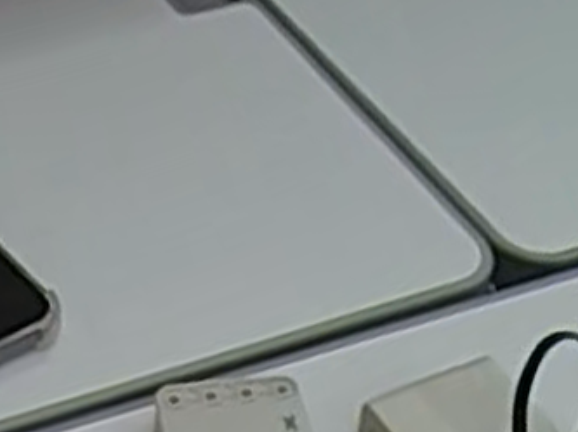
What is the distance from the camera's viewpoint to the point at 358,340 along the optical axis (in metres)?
0.510

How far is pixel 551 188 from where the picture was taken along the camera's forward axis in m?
1.285

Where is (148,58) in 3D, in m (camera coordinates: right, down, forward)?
(-0.068, -0.077, 0.635)

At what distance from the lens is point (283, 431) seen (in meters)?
0.445

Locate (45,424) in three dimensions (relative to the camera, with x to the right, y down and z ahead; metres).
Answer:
(-0.086, 0.074, 0.458)

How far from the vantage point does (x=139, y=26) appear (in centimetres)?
63.0

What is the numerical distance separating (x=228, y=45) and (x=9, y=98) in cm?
11.2

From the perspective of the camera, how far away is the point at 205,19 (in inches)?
25.66

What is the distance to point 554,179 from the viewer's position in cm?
128.4

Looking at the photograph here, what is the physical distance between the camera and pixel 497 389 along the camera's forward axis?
0.472 meters

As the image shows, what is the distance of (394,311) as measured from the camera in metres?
0.519

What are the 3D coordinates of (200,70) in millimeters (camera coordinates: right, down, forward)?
(-44, -73, 651)

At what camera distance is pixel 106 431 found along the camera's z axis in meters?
0.459
